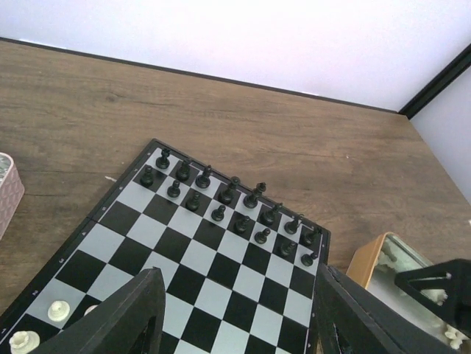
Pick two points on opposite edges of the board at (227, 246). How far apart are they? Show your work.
Physical size ~ 31.6 cm
Edges: (63, 246), (328, 247)
Size in pixels = sqrt((328 - 63)**2 + (247 - 246)**2) = 265 px
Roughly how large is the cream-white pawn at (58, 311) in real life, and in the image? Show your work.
Physical size ~ 1.6 cm
Edges: (50, 306), (66, 316)
Size in pixels = sqrt((66 - 50)**2 + (316 - 306)**2) = 19 px
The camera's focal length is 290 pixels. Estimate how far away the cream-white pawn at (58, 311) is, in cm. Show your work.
Distance = focal length * physical size / size in pixels = 290 * 1.6 / 19 = 24.4 cm
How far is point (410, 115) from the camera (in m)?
0.812
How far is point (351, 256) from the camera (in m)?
0.419
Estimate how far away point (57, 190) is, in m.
0.319
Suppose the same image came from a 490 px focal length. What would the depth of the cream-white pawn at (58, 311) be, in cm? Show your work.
Distance = focal length * physical size / size in pixels = 490 * 1.6 / 19 = 41.3 cm
